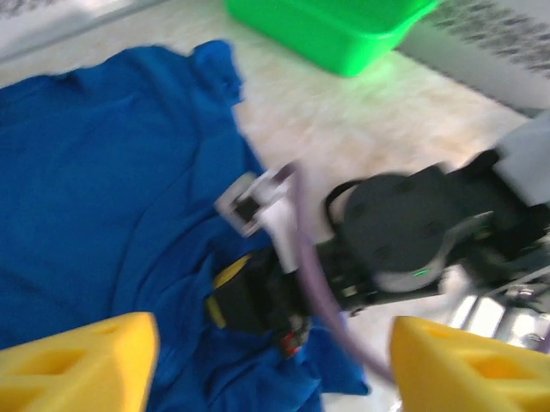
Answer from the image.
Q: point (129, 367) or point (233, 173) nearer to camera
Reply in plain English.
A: In this photo, of point (129, 367) and point (233, 173), the one closer to the camera is point (129, 367).
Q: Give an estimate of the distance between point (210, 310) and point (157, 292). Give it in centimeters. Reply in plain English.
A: Straight-line distance, point (210, 310) to point (157, 292): 7.5 cm.
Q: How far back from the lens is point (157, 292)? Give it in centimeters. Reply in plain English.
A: From the viewpoint of this photo, point (157, 292) is 33.2 cm away.
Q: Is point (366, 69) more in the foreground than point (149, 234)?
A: no
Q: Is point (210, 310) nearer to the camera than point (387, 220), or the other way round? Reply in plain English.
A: The nearer to the camera, of point (387, 220) and point (210, 310), is point (387, 220).
